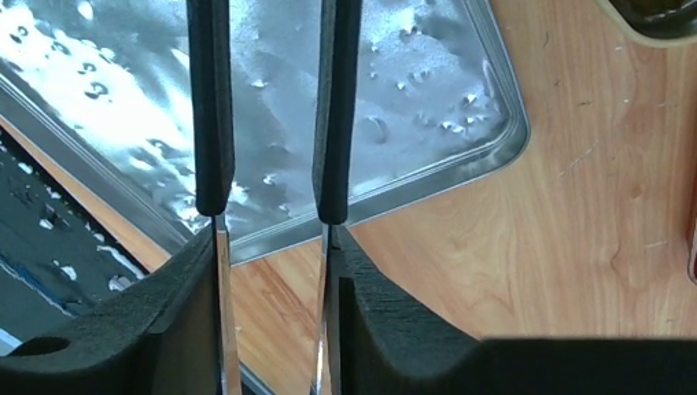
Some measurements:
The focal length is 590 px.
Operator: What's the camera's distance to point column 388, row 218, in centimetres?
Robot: 31.0 cm or so.
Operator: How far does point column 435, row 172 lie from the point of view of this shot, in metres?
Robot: Point column 435, row 172 sits about 0.276 m away.
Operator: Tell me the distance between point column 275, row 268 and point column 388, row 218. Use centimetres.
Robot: About 7.5 cm.
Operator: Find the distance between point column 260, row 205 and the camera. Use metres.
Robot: Approximately 0.292 m.
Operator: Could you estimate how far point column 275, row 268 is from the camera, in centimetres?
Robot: Somewhere near 33.9 cm.
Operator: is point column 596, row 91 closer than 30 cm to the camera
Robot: yes
